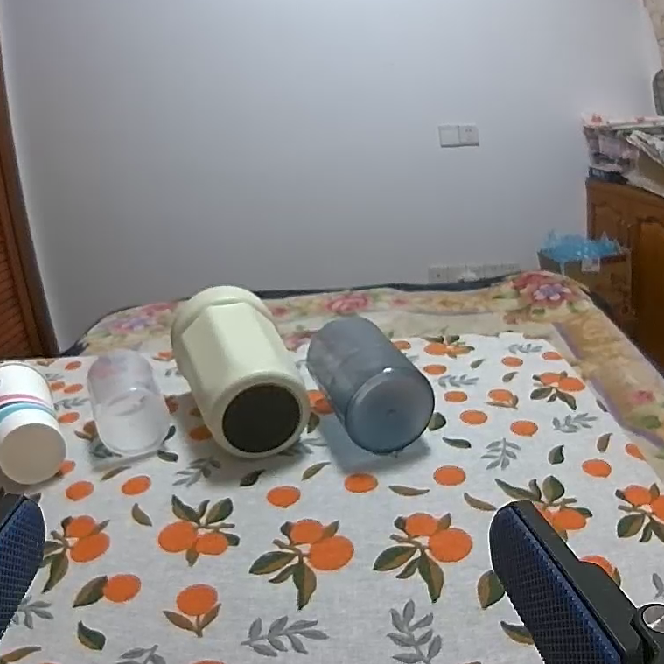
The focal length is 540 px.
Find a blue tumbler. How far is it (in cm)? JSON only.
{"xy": [376, 391], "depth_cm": 33.6}
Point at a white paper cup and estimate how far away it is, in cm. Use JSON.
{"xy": [17, 415], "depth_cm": 34.9}
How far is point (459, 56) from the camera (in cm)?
190.3
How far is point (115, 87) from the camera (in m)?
2.11
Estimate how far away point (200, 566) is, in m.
0.28
